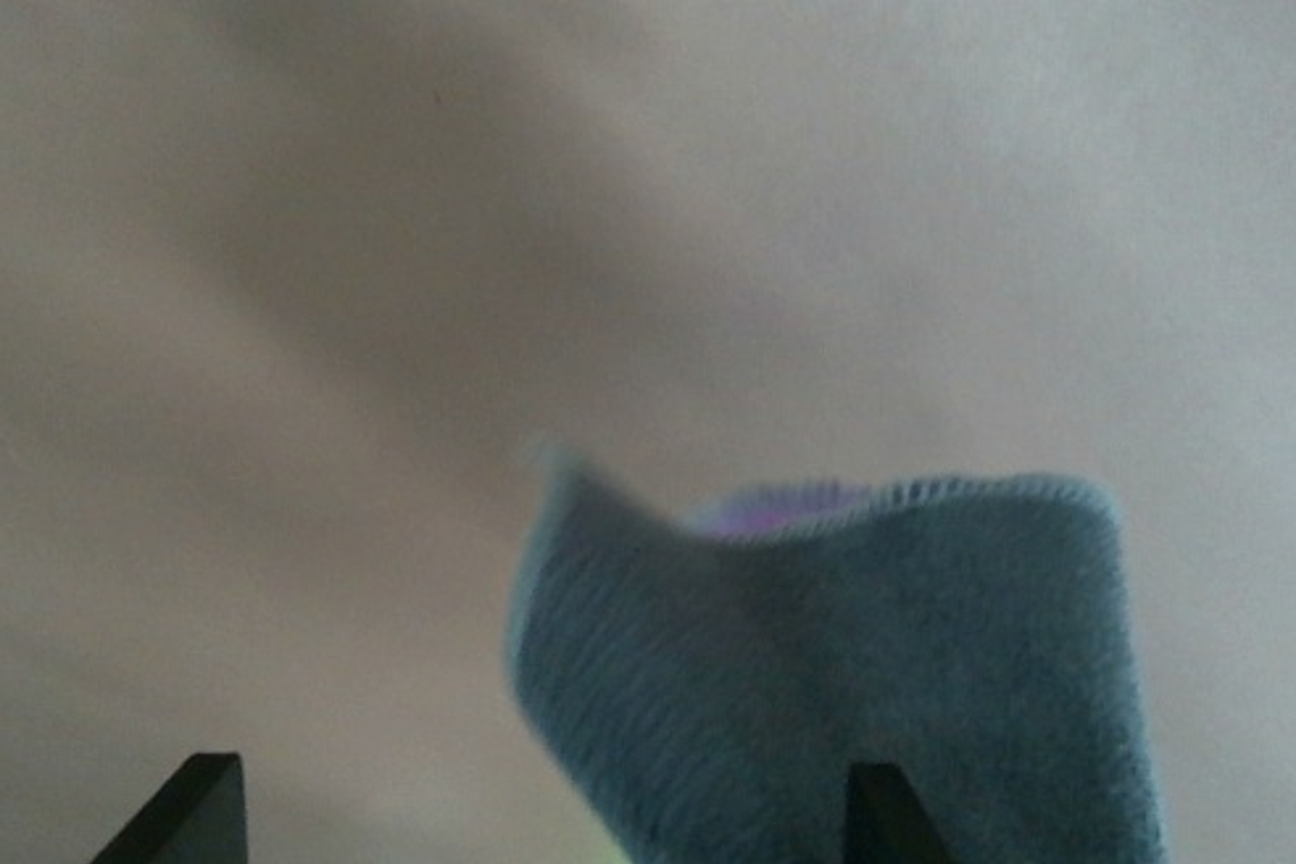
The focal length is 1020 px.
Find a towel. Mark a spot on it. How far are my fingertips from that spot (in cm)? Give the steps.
Where the fingertips would meet: pixel (547, 818), depth ≈ 16.4 cm
Towel: pixel (933, 625), depth ≈ 17.3 cm
Ahead = object depth - fingertip depth = 17.3 - 16.4 = 0.9 cm
Right of the fingertips ≈ 6.5 cm
Down from the fingertips ≈ -2.9 cm
Total distance = √(ahead² + right² + down²) = √(0.9² + 6.5² + (-2.9)²) = 7.2 cm
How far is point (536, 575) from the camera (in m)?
0.179
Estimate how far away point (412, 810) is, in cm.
57.5
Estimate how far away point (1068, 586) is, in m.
0.173
